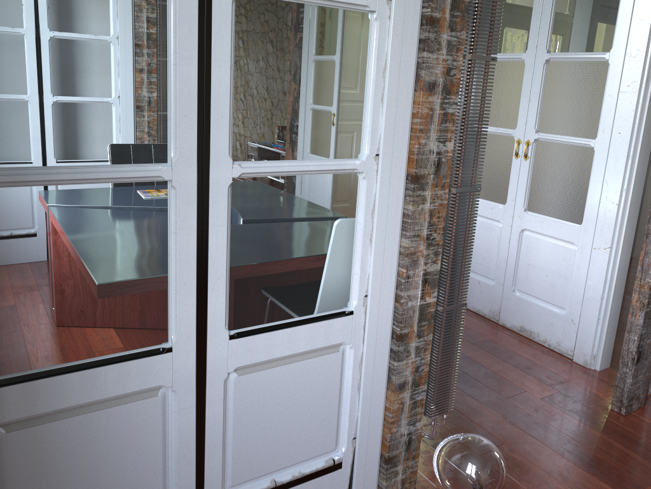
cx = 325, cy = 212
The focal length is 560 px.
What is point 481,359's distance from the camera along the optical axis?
301 centimetres

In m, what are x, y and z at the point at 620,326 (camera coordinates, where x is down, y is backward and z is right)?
(0.72, -3.55, 1.86)

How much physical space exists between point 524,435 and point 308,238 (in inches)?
58.0

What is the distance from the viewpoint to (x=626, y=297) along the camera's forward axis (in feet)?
13.5

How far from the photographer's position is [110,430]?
137 centimetres

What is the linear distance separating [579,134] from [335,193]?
6.32 feet

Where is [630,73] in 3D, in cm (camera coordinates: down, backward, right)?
(-66, -268, 145)

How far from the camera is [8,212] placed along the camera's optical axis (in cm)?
115

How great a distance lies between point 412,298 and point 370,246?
0.25 m

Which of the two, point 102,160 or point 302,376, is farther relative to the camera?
point 302,376

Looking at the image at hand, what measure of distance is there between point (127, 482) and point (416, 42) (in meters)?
1.39

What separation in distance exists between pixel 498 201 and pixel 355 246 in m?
2.03

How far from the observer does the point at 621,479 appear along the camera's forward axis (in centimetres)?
212

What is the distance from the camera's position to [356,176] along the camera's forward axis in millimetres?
1599

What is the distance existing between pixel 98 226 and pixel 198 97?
0.36m

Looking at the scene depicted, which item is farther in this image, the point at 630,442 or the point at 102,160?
the point at 630,442

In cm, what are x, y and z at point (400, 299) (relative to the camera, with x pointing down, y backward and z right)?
(27, -176, 24)

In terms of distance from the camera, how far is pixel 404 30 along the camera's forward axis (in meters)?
1.54

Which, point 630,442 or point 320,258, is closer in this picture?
point 320,258

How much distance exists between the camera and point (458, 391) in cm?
267

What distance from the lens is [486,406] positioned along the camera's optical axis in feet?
8.40

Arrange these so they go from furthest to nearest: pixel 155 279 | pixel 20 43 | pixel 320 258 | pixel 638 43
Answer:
pixel 638 43 > pixel 320 258 > pixel 155 279 > pixel 20 43

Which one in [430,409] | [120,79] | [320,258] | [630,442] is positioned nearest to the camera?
[120,79]
